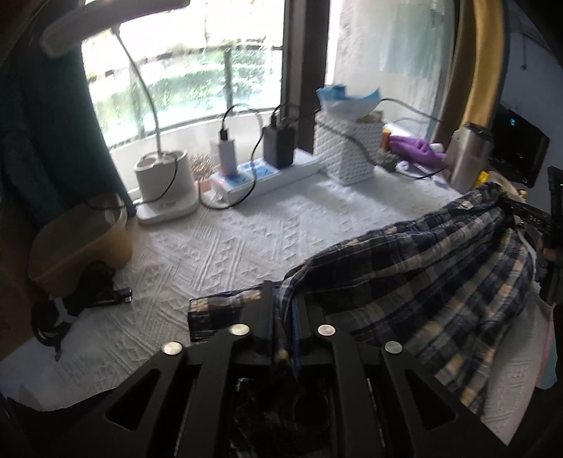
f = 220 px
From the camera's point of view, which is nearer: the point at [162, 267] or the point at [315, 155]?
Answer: the point at [162, 267]
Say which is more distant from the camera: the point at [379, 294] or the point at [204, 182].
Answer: the point at [204, 182]
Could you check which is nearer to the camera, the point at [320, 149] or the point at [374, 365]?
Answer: the point at [374, 365]
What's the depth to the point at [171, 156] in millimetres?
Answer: ~283 millimeters
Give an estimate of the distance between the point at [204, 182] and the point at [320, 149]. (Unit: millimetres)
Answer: ~218 millimeters
